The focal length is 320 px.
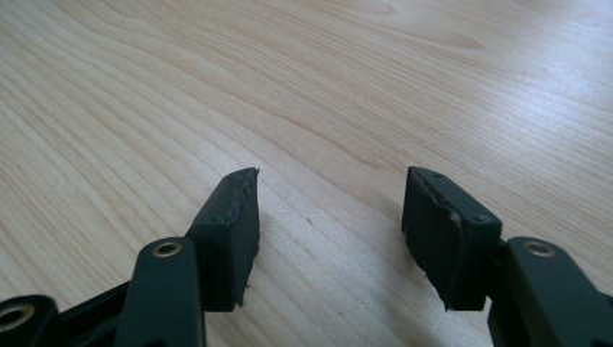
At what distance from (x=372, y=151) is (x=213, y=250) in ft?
0.261

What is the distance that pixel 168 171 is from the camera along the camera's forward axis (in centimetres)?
12.2

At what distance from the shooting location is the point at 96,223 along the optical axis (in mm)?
111

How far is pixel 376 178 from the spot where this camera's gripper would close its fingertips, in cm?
2.0

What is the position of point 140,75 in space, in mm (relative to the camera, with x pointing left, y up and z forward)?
(79, 47, 150)

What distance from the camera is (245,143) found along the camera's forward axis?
129mm

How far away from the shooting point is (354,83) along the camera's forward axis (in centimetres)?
14.6

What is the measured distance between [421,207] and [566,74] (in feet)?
0.418

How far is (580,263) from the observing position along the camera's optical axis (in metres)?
0.103

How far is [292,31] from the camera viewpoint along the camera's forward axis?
0.547ft

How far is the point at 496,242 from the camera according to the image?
0.066 meters

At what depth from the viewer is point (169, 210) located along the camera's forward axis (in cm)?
11.4

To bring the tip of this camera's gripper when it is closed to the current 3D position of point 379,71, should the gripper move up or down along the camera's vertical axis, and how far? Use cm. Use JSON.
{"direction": "up", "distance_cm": 5.5}

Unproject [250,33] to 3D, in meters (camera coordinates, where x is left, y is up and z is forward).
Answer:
(0.029, 0.074, 0.166)

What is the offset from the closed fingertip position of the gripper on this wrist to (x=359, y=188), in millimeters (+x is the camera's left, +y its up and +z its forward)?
(-11, 1, 6)

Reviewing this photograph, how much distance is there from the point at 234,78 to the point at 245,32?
0.035m

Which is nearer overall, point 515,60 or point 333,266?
point 333,266

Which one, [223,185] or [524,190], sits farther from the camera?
[524,190]

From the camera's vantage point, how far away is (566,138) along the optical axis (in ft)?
0.423

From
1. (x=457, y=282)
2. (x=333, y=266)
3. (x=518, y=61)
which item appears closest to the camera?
(x=457, y=282)

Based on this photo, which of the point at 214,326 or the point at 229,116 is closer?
the point at 214,326

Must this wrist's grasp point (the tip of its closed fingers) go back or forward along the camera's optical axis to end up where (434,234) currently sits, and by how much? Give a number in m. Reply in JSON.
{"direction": "back", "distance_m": 0.036}

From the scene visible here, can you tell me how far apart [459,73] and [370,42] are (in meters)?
0.046

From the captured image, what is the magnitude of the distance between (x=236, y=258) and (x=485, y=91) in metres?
0.134

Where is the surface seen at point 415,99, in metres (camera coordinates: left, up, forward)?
(-0.049, 0.033, 0.141)

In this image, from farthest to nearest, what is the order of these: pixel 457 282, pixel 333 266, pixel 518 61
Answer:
pixel 518 61, pixel 333 266, pixel 457 282

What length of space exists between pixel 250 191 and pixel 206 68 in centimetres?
9.4
